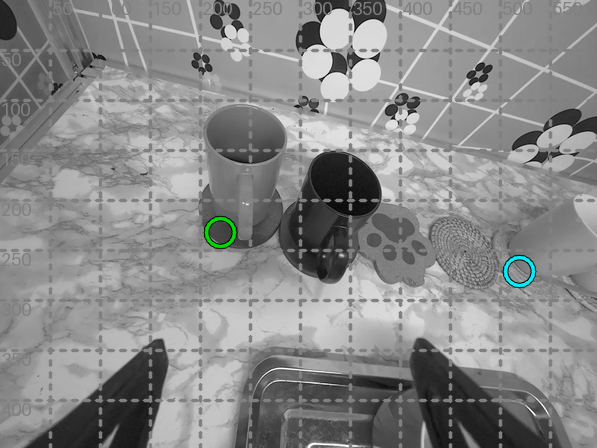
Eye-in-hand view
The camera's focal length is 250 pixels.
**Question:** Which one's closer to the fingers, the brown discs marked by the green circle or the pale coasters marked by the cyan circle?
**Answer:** the brown discs

